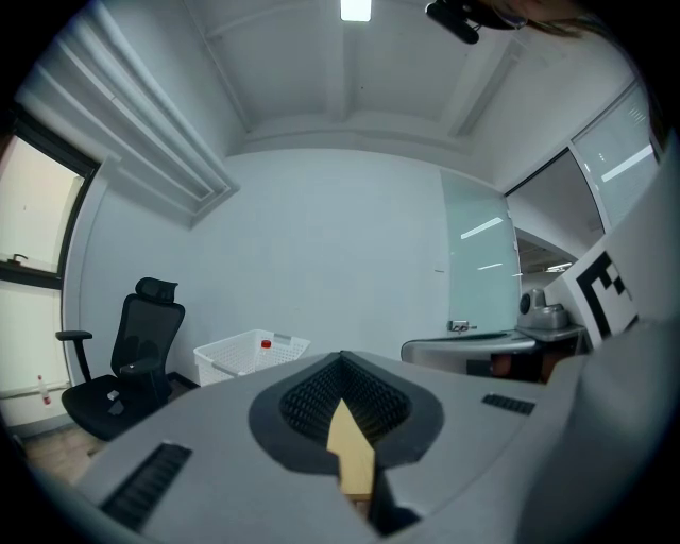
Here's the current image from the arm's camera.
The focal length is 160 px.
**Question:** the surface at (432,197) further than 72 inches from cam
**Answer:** nope

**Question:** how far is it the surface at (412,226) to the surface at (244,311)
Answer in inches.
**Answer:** 59.1 inches

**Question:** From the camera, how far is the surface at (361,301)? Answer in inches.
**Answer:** 44.6 inches

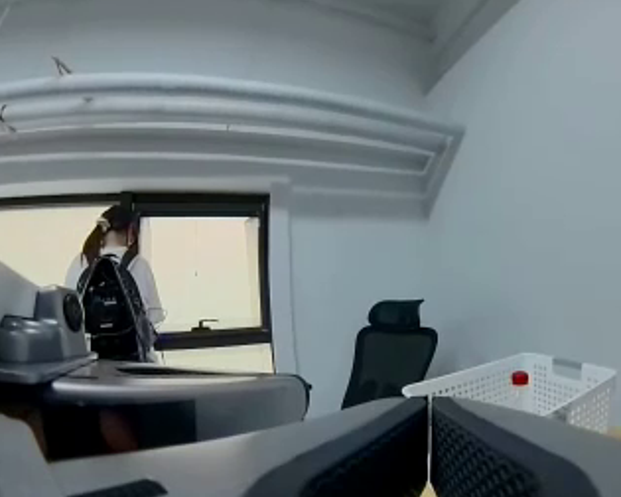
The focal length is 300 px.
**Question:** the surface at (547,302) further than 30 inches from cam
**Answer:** yep

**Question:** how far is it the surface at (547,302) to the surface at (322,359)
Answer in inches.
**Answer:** 49.4 inches

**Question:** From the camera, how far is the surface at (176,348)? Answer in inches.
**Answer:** 74.6 inches

